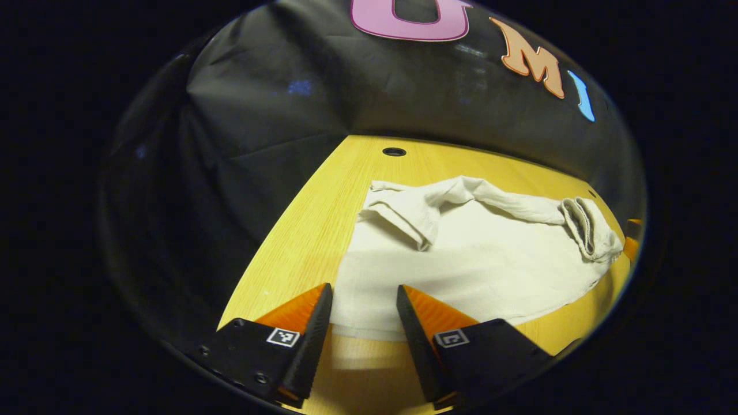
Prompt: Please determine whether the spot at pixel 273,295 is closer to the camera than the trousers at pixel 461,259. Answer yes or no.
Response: Yes.

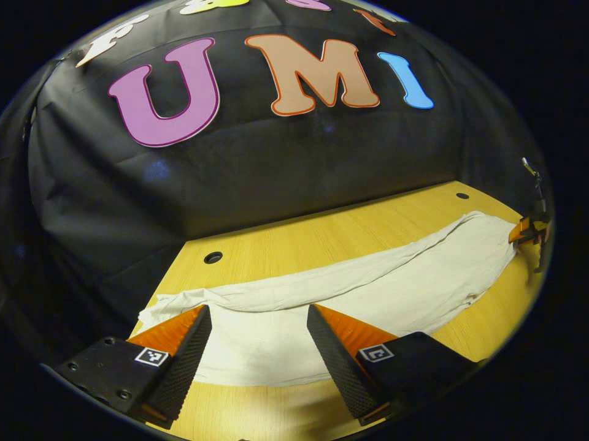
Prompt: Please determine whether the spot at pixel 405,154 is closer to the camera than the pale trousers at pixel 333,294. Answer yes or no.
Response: No.

